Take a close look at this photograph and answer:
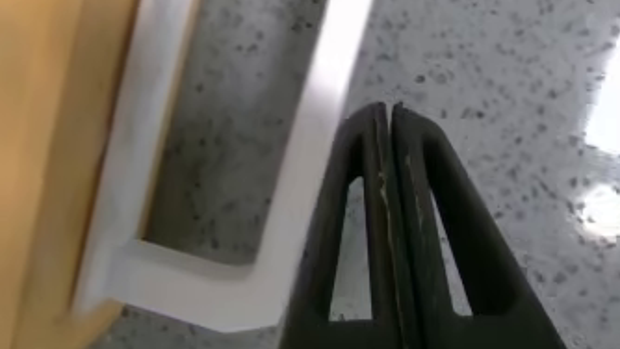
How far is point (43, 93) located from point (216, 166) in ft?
0.277

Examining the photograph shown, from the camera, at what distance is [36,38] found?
13.6cm

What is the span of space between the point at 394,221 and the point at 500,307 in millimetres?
22

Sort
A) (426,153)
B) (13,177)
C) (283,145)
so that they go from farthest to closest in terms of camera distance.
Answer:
(283,145) > (13,177) > (426,153)

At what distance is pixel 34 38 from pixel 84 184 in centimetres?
3.8

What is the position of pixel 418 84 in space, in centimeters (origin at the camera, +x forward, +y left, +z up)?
(20.0, -3.7, 3.0)

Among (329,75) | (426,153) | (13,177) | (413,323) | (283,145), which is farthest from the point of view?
(283,145)

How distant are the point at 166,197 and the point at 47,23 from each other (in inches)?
3.73

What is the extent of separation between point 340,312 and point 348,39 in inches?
4.07

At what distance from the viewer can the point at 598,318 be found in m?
0.204

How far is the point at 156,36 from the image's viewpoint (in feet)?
0.522

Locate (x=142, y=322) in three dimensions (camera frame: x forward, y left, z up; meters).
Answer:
(0.227, 0.062, -0.055)

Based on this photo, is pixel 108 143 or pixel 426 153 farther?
pixel 108 143

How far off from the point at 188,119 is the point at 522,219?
0.121 m

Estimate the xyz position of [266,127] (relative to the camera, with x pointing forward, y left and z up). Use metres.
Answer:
(0.209, 0.015, 0.017)

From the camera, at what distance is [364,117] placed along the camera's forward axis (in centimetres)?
12.4

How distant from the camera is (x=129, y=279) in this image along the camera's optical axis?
17.8cm

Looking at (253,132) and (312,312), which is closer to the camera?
(312,312)

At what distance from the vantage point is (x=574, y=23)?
7.48 inches

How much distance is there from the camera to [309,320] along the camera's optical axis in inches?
3.28

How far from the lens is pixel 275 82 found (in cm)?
20.6

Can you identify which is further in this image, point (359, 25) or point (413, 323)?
point (359, 25)

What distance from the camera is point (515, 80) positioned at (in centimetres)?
19.5
